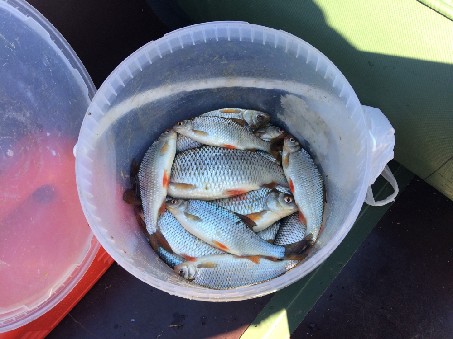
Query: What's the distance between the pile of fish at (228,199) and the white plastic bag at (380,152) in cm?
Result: about 19.4 cm
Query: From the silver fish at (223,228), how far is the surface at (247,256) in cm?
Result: about 4.4 cm
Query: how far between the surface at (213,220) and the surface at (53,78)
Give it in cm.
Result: about 25.2 cm
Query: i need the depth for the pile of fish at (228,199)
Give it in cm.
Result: about 45.6 cm
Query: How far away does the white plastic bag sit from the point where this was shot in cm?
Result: about 41.7 cm
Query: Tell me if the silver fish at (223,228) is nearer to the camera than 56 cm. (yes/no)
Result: yes
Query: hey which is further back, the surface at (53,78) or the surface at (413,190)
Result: the surface at (413,190)
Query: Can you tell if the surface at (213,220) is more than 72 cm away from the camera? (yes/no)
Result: no
